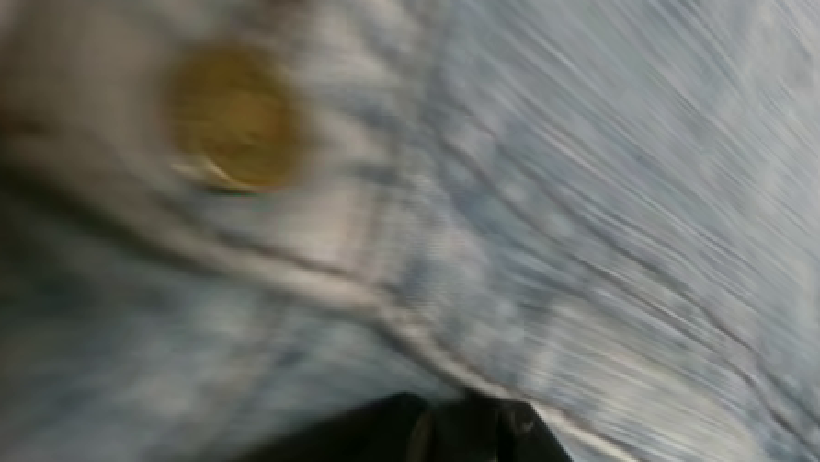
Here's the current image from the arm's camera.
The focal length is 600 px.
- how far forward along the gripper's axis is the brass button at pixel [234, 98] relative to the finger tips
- Approx. 0.8 centimeters.
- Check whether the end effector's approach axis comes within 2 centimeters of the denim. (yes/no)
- no
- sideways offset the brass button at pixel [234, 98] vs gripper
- Probably 3.0 centimeters to the left.
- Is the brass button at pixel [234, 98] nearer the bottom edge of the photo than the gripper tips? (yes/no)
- No.
